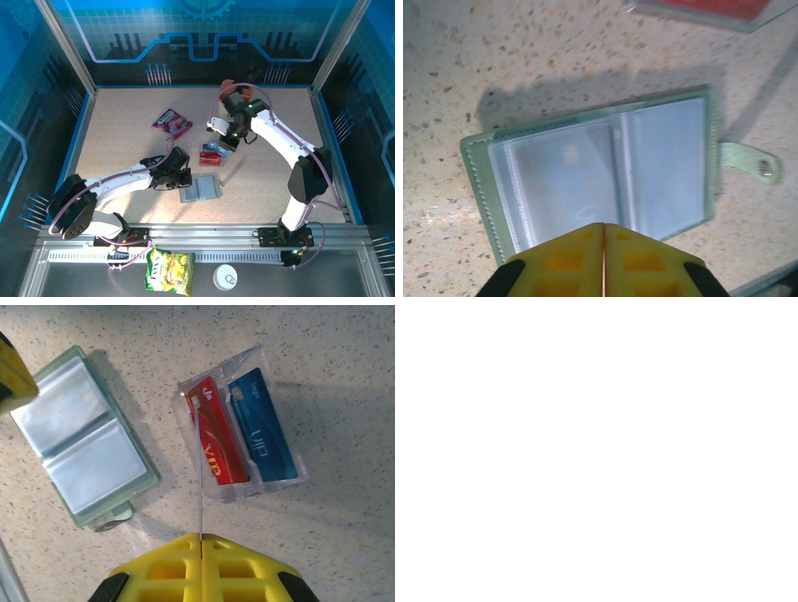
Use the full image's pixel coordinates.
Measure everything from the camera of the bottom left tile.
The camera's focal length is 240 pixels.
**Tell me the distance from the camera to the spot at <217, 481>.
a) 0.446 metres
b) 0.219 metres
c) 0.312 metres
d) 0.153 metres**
b

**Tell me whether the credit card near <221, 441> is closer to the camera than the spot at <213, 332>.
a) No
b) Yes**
b

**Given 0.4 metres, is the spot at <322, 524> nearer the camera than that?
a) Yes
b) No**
a

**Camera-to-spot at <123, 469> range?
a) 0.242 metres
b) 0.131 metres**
a

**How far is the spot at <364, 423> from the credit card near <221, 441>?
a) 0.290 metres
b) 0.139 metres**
b

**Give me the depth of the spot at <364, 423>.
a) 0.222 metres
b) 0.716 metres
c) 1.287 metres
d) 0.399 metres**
a

